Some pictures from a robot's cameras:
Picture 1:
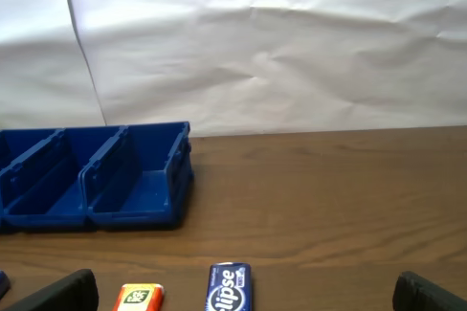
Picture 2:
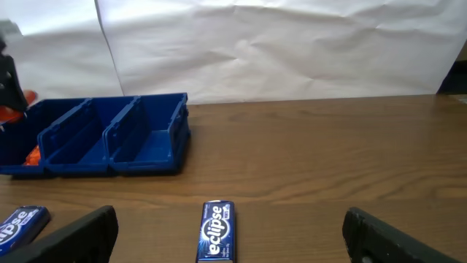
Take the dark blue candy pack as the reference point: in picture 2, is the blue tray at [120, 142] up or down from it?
up
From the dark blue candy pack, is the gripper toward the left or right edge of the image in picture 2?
right
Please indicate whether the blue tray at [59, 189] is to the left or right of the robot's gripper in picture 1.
left
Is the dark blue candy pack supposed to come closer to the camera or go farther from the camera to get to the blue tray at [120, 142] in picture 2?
farther
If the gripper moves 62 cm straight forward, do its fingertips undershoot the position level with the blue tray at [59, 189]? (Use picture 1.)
no
